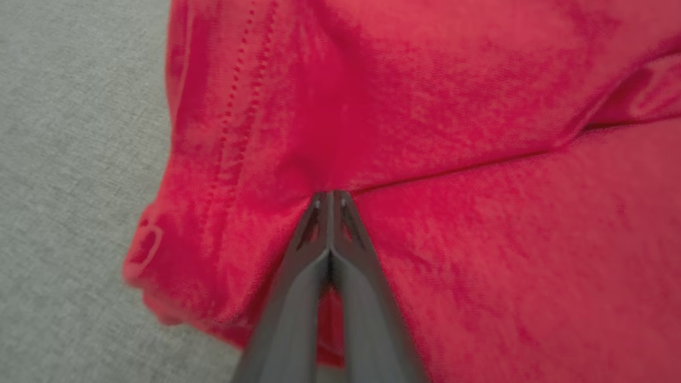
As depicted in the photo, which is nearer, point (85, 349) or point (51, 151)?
point (85, 349)

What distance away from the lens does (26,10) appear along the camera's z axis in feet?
0.537

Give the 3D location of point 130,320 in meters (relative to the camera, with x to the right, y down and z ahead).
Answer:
(-0.063, 0.039, 0.095)

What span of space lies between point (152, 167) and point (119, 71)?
2.32 inches

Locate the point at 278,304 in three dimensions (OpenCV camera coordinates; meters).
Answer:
(-0.012, 0.022, 0.065)

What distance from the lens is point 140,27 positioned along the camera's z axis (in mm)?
152

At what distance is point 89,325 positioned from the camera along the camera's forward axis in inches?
3.71

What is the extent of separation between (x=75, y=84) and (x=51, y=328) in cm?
10.4

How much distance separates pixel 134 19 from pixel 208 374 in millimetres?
169

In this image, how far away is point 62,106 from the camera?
13.0 centimetres

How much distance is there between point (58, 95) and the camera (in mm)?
132

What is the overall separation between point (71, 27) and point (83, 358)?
0.164 m

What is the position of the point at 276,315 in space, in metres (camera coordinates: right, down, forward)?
(-0.012, 0.024, 0.062)

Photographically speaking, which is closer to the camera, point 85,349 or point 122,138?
point 85,349

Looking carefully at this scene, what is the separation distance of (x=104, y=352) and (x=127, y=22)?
0.153 m

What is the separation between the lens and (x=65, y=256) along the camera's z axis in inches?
4.04

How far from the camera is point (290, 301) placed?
65 millimetres

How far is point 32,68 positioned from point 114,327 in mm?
139

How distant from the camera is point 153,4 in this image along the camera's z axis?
159mm

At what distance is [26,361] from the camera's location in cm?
9.1

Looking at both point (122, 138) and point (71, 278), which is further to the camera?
point (122, 138)
